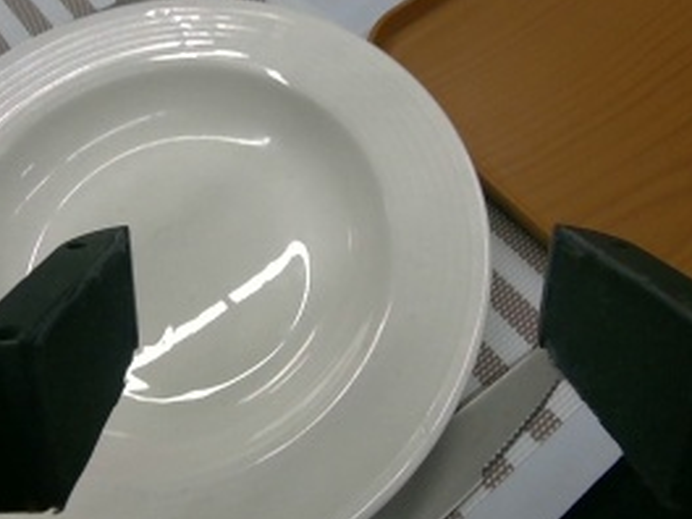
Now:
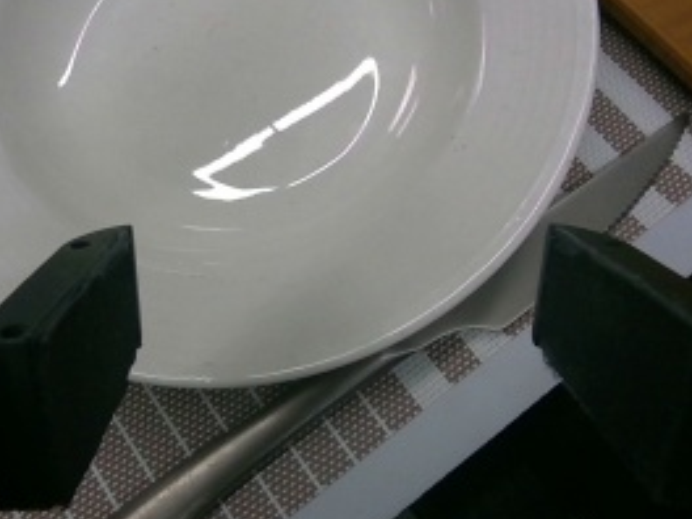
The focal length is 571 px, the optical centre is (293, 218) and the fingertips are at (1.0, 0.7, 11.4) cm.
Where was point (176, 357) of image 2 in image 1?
out of view
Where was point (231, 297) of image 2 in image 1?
[150, 512]
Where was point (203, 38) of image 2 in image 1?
[148, 239]
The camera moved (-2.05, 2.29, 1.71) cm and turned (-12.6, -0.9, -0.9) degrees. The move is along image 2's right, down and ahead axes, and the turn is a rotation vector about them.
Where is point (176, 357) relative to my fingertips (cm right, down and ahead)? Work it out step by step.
In image 1: out of view, so can't triangulate
Depth ≈ 14.2 cm
Right of the camera = (x − centre x) × depth / focal length = (176 − 293) × 14.2 / 571 = -2.9 cm
Down from the camera = (y − centre y) × depth / focal length = (357 − 218) × 14.2 / 571 = 3.5 cm
Offset = (right, down, depth) − fingertips = (-2.9, 3.5, 14.2) − (1.0, 0.7, 11.4) = (-3.9, 2.8, 2.8) cm
Would the fingertips close on that exact spot? no
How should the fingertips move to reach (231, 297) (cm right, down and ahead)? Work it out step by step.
In image 1: (150, 512)
Lens distortion: small
Without the rotation = (150, 512) rotated by (12.6, 0.9, 0.9) degrees = (167, 365)
Shift in y = 365 − 297 = 68 px
Pixels from centre = 365 − 218 = 147 px
Depth = (focal length × move down − pixels from centre × move ahead) / shift = (571 × 2.29 − 147 × 1.71) / 68 = (1307.59 − 251.37) / 68 = 1056.22 / 68 = 15.5 cm
Right of the camera = (x − centre x) × depth / focal length = (231 − 293) × 15.5 / 571 = -1.7 cm
Down from the camera = (y − centre y) × depth / focal length = (297 − 218) × 15.5 / 571 = 2.1 cm
Offset = (right, down, depth) − fingertips = (-1.7, 2.1, 15.5) − (1.0, 0.7, 11.4) = (-2.7, 1.4, 4.1) cm
Would the fingertips close on that exact spot? no
